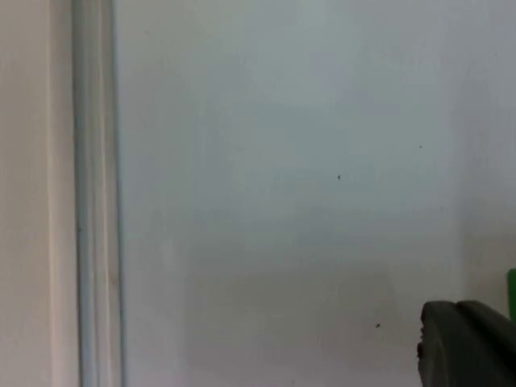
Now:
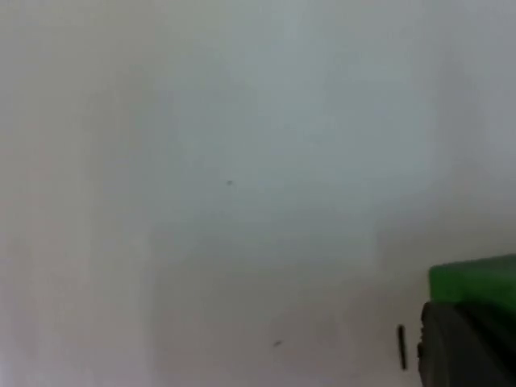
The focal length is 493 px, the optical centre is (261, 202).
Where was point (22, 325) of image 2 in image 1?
[155, 291]
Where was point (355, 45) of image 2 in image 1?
[455, 65]
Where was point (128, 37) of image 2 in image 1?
[257, 47]
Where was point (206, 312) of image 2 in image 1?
[310, 295]
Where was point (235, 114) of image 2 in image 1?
[345, 119]
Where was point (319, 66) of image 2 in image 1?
[422, 82]
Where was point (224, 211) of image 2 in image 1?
[330, 206]
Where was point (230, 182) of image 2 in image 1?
[336, 180]
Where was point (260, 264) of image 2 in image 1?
[360, 257]
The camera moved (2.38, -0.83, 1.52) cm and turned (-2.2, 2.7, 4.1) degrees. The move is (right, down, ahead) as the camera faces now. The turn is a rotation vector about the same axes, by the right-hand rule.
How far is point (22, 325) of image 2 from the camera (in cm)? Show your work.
In image 1: (155, 291)
Lens distortion: small
Without the rotation = (155, 291) rotated by (2.2, -2.7, -4.1) degrees = (137, 281)
Disparity in x = 137 - 22 = 115 px
Pixels from centre = 137 - 261 = -124 px
Depth = (focal length * move right - pixels from centre * move ahead) / disparity = (493 * 2.38 - (-124) * 1.52) / 115 = (1173.34 - (-188.48)) / 115 = 1361.82 / 115 = 11.8 cm
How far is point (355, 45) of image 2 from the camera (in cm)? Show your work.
In image 1: (455, 65)
Lens distortion: small
Without the rotation = (455, 65) rotated by (2.2, -2.7, -4.1) degrees = (420, 34)
Disparity in x = 420 - 355 = 65 px
Pixels from centre = 420 - 261 = 159 px
Depth = (focal length * move right - pixels from centre * move ahead) / disparity = (493 * 2.38 - 159 * 1.52) / 65 = (1173.34 - 241.68) / 65 = 931.66 / 65 = 14.3 cm
